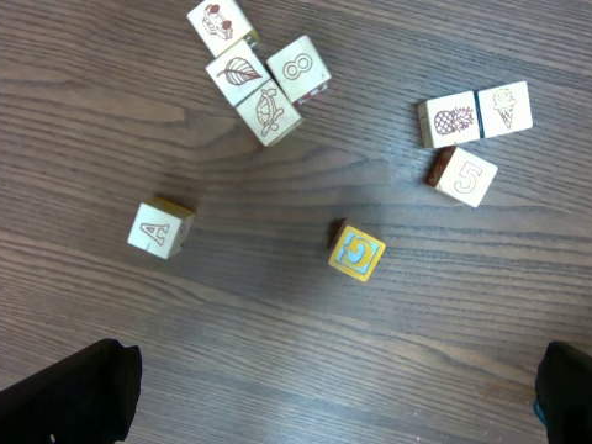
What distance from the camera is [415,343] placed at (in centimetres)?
30.2

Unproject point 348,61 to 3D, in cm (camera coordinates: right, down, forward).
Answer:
(3.6, -11.0, 27.2)

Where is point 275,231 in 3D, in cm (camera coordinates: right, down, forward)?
(-1.4, 0.7, 29.7)

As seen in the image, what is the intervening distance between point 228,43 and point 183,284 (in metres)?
0.174

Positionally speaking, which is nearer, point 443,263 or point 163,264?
point 443,263

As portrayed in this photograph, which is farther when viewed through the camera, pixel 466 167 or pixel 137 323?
pixel 137 323

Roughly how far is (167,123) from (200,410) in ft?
0.740

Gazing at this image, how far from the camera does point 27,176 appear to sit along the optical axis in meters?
0.308

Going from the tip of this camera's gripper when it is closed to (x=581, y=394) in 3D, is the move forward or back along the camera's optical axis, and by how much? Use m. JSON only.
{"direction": "back", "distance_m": 0.022}

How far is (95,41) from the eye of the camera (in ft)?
0.941

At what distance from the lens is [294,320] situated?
12.10 inches

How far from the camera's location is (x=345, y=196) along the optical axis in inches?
11.33

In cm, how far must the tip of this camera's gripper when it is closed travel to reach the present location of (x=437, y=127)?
19.5

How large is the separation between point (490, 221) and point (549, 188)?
0.155 feet

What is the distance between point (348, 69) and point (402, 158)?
0.072m

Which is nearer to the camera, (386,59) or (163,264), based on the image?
(386,59)

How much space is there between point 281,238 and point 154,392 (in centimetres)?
16.6

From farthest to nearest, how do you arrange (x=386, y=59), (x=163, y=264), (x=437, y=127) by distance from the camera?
(x=163, y=264)
(x=386, y=59)
(x=437, y=127)

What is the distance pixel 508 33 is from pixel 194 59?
215 mm

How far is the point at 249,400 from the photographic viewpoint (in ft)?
1.058

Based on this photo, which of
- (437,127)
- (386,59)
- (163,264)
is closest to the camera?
(437,127)

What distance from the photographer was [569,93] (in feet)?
0.857

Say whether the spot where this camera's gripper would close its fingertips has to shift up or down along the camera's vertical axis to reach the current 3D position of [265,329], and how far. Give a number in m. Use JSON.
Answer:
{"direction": "down", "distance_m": 0.049}

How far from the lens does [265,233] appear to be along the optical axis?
0.298 m

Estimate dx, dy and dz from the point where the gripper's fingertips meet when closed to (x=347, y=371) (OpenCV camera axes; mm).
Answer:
(35, 83, 216)

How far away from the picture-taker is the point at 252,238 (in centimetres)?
30.0

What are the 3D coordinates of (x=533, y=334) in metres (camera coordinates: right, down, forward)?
(0.181, 0.086, 0.292)
